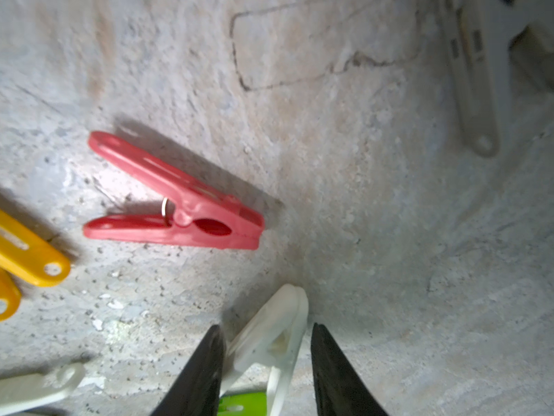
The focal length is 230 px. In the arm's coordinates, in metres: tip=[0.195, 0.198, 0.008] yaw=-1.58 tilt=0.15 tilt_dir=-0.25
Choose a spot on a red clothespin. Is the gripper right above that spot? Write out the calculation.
Red clothespin: at (183, 212)
Where the gripper would land: (263, 338)
Error right in the image ≈ -0.024 m
Error up in the image ≈ 0.054 m
Image right, in the arm's axes = (cos(yaw), sin(yaw)) = (cos(-1.58), sin(-1.58)) = (-0.009, -1.000)
Image up, in the arm's axes = (-sin(yaw), cos(yaw)) = (1.000, -0.009)
Move = error right × image right + error up × image up = -0.024 × (-0.009, -1.000) + 0.054 × (1.000, -0.009) = (0.054, 0.024) m
New position = tip + move = (0.195, 0.198) + (0.054, 0.024) = (0.249, 0.222) m
Length of the move = √(0.054² + 0.024²) = 0.059 m
Lined up (within 0.02 m)? 0.059 ≥ 0.02, so no
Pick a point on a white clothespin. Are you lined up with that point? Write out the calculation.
White clothespin: at (273, 338)
Where the gripper would land: (263, 338)
Error right in the image ≈ 0.004 m
Error up in the image ≈ 0.002 m
Image right, in the arm's axes = (cos(yaw), sin(yaw)) = (cos(-1.58), sin(-1.58)) = (-0.009, -1.000)
Image up, in the arm's axes = (-sin(yaw), cos(yaw)) = (1.000, -0.009)
Move = error right × image right + error up × image up = 0.004 × (-0.009, -1.000) + 0.002 × (1.000, -0.009) = (0.002, -0.004) m
New position = tip + move = (0.195, 0.198) + (0.002, -0.004) = (0.197, 0.194) m
Length of the move = √(0.002² + (-0.004)²) = 0.004 m
Lined up (within 0.02 m)? 0.004 < 0.02, so yes
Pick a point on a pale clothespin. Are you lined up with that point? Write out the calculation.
Pale clothespin: at (474, 72)
Where the gripper would land: (263, 338)
Error right in the image ≈ 0.062 m
Error up in the image ≈ 0.092 m
Image right, in the arm's axes = (cos(yaw), sin(yaw)) = (cos(-1.58), sin(-1.58)) = (-0.009, -1.000)
Image up, in the arm's axes = (-sin(yaw), cos(yaw)) = (1.000, -0.009)
Move = error right × image right + error up × image up = 0.062 × (-0.009, -1.000) + 0.092 × (1.000, -0.009) = (0.091, -0.063) m
New position = tip + move = (0.195, 0.198) + (0.091, -0.063) = (0.286, 0.135) m
Length of the move = √(0.091² + (-0.063)²) = 0.111 m
Lined up (within 0.02 m)? 0.111 ≥ 0.02, so no
